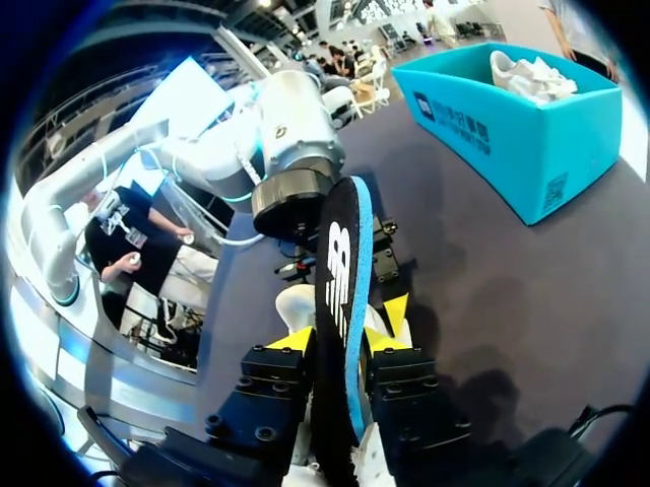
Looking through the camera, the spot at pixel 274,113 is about 21.7 cm away.
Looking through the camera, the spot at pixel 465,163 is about 26.9 cm away.
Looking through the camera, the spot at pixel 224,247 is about 60.2 cm away.
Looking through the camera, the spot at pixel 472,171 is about 25.4 cm away.
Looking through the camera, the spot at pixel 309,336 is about 10.3 cm away.
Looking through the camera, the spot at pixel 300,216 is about 16.0 cm away.
